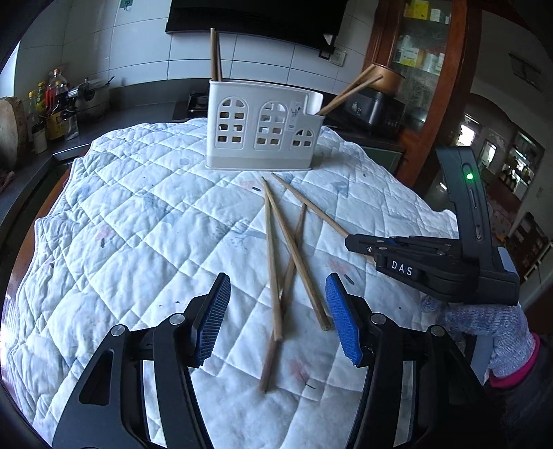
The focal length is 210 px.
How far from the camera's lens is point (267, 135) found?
31.5 centimetres

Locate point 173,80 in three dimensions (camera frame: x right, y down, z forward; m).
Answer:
(-0.514, -0.696, 0.774)

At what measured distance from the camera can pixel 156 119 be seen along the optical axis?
59.0 cm

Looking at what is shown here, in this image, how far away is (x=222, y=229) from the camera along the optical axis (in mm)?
232

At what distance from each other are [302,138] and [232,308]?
0.945ft

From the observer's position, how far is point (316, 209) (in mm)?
288

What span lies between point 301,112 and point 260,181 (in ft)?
0.424

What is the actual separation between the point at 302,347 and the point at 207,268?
0.111 m

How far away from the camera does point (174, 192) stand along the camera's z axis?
0.265 m

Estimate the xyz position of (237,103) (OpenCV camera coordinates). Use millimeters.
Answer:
(-60, -173, 268)

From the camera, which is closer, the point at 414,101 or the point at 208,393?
the point at 208,393

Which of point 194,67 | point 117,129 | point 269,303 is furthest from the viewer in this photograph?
point 194,67

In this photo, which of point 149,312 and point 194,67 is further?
point 194,67

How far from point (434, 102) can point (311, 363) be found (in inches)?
48.29

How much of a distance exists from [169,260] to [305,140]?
283mm

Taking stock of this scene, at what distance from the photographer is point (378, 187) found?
15.73 inches

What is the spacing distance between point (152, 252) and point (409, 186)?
122.2cm

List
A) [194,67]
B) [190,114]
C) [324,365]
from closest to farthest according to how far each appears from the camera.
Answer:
[324,365], [190,114], [194,67]

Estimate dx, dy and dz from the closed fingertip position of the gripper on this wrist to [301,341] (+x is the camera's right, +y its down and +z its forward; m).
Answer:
(0.019, 0.060, 0.021)

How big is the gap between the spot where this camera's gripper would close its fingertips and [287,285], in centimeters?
6.4

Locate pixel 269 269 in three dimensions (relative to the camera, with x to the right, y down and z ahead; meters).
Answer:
(-0.009, 0.044, 0.199)

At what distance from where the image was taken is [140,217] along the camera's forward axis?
21.8cm

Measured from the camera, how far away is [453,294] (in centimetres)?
9.5

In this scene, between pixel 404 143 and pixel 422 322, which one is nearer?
pixel 422 322

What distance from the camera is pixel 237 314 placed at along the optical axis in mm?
161

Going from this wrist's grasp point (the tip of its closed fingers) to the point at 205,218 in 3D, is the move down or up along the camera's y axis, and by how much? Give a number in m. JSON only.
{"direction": "up", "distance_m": 0.041}

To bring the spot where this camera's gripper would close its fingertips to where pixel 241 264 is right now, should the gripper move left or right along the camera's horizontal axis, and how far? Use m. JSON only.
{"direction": "left", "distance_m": 0.036}
